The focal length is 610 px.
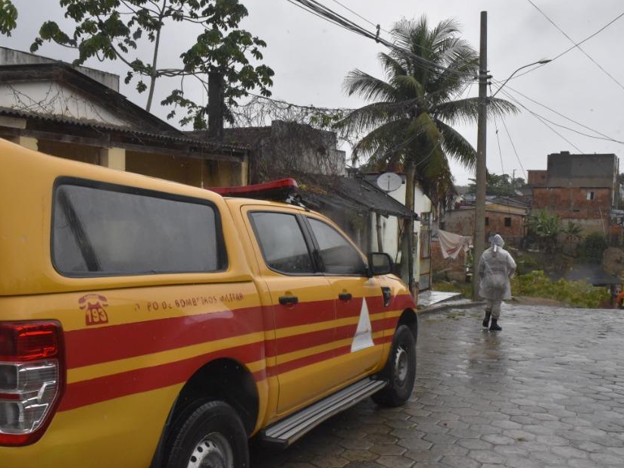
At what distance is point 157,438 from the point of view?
2679mm

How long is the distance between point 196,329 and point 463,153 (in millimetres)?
19108

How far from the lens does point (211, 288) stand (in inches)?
126

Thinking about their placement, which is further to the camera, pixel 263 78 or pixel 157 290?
pixel 263 78

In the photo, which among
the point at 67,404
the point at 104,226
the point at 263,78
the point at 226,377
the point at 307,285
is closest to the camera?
the point at 67,404

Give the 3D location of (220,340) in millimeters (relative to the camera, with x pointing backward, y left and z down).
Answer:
(-3131, 475, 554)

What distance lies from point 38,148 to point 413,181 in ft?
43.3

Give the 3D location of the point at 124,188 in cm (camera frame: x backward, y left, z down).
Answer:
(-287, 90, -22)

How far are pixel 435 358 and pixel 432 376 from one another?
1.26m

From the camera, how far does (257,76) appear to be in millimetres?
15630

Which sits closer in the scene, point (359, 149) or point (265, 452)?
point (265, 452)

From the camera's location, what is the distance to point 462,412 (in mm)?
5793

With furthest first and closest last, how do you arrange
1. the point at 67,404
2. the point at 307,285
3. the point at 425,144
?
the point at 425,144 → the point at 307,285 → the point at 67,404

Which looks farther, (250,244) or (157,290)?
(250,244)

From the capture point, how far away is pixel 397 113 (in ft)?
64.9

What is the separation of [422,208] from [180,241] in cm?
2244

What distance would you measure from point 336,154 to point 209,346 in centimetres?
1349

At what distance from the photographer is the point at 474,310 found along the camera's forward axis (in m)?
15.4

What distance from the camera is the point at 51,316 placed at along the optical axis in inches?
88.8

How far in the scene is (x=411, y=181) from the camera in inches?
779

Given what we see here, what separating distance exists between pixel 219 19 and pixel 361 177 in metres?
7.69

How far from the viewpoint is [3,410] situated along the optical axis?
218cm

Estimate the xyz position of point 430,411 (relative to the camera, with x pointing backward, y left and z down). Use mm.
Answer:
(-5803, -1124, 1691)
